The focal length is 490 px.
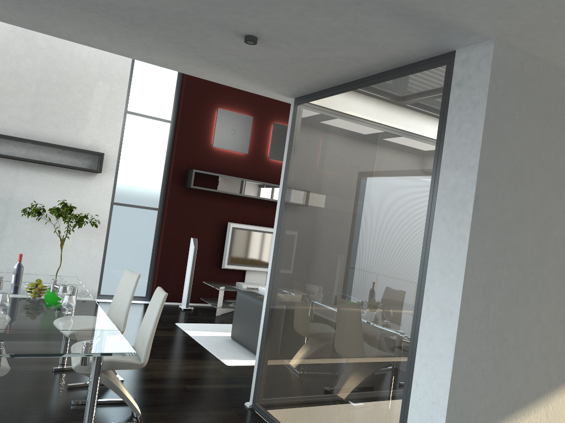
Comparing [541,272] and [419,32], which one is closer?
[419,32]

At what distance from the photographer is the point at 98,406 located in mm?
3799

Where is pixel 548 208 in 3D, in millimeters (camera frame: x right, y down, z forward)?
(1529, -17, 2817)

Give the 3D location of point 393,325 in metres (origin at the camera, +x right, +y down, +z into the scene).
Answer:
(0.65, 0.67, 2.88)

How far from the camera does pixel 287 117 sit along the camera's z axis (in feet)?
30.0

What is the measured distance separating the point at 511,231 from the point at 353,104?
1.42 metres

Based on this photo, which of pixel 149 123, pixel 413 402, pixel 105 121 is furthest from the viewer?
pixel 149 123

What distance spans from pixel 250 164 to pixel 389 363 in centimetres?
633

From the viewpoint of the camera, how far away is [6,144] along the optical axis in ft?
21.9

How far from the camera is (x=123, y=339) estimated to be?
3.10 metres

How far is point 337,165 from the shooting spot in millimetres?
3578

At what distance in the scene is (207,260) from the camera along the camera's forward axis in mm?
8506

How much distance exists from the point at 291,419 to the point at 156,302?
134cm

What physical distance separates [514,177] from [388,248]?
814 millimetres

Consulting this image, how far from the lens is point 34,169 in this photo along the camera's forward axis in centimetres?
711

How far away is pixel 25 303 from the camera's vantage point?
12.2ft

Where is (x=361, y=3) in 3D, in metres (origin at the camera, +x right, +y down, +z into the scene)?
(0.38, -1.00, 2.34)

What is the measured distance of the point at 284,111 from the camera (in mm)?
9123

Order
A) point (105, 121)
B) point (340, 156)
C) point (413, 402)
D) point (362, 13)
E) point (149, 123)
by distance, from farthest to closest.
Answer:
1. point (149, 123)
2. point (105, 121)
3. point (340, 156)
4. point (413, 402)
5. point (362, 13)

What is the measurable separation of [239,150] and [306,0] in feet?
20.7

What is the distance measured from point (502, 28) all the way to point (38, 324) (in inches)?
127

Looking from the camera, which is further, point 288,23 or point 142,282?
point 142,282

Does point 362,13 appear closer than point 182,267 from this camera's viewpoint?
Yes
